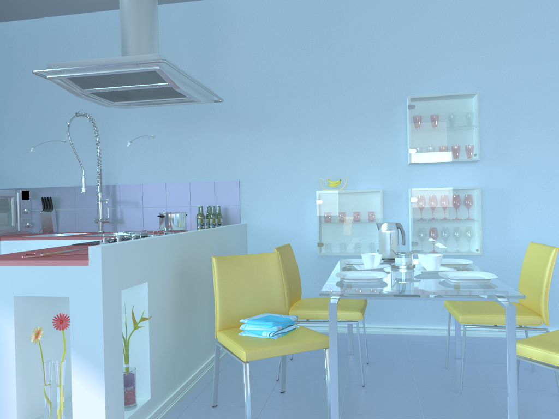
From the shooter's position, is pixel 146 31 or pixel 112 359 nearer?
pixel 112 359

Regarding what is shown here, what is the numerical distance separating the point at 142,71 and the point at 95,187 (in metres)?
1.82

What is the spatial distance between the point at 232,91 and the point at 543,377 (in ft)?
8.89

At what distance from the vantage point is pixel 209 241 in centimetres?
281

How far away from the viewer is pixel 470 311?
7.82 feet

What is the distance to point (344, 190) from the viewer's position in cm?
332

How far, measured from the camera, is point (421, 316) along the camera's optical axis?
3.39 metres

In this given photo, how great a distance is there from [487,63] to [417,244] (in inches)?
52.1

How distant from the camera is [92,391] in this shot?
171 centimetres

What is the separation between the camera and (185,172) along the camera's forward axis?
372 centimetres

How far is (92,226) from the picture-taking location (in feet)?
12.7

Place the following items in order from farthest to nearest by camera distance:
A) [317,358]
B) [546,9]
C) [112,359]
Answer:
[546,9] > [317,358] > [112,359]

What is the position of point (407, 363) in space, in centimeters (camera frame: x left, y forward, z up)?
(-74, 279, -89)

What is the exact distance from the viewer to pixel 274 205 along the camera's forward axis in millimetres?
3586

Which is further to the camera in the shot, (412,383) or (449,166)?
(449,166)

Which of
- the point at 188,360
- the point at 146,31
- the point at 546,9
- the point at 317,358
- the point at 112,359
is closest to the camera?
the point at 112,359

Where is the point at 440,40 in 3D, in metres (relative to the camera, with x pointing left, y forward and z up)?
(-1.11, 3.34, 1.17)

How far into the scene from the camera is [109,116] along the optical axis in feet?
12.6

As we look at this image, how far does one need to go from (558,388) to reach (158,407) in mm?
1852

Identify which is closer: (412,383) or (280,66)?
(412,383)

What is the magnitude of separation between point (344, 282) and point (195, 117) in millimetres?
2115

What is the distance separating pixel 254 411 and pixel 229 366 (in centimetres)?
64

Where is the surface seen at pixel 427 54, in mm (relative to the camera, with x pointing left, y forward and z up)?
(-1026, 3362, 1075)
